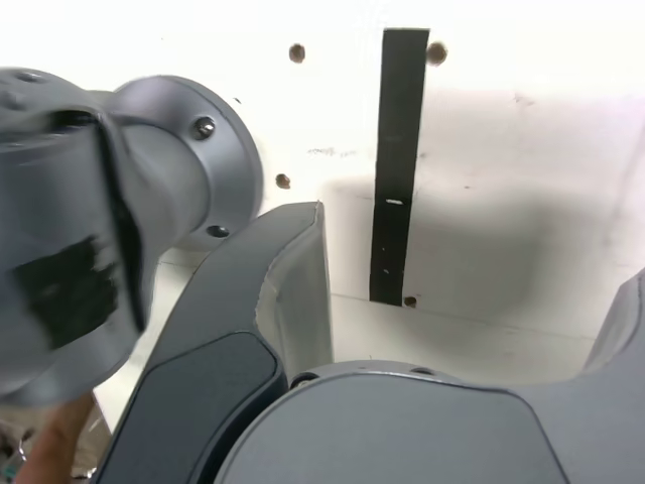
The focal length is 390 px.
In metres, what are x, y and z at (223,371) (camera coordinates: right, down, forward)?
(-0.017, 0.022, 0.067)

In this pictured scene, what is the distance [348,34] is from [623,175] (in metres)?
0.14

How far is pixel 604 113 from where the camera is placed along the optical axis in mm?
162

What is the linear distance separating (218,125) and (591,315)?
220 mm

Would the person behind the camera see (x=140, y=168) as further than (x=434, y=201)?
No

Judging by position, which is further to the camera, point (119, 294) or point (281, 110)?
point (281, 110)

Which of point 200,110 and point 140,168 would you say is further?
point 200,110

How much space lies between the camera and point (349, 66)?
0.18 m

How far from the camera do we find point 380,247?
0.22 metres

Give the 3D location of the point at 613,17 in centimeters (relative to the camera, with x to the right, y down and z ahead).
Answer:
(11.1, -8.5, 14.7)

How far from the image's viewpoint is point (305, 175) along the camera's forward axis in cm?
21.6

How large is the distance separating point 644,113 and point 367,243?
5.31 inches

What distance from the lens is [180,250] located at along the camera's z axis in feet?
0.88

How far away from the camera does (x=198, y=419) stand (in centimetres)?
6.1

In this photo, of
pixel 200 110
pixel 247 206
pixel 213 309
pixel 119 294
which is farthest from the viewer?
pixel 247 206

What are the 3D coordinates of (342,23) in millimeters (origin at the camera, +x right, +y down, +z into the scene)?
(10, -98, 175)

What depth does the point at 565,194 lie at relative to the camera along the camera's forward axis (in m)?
0.18

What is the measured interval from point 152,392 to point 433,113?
16.5cm

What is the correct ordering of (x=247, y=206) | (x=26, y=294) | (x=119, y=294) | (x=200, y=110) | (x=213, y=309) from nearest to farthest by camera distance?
(x=213, y=309), (x=26, y=294), (x=119, y=294), (x=200, y=110), (x=247, y=206)

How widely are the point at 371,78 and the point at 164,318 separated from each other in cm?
24.0

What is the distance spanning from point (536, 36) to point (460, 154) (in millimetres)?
55

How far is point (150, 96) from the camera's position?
0.20m

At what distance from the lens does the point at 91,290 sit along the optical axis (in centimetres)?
14.6
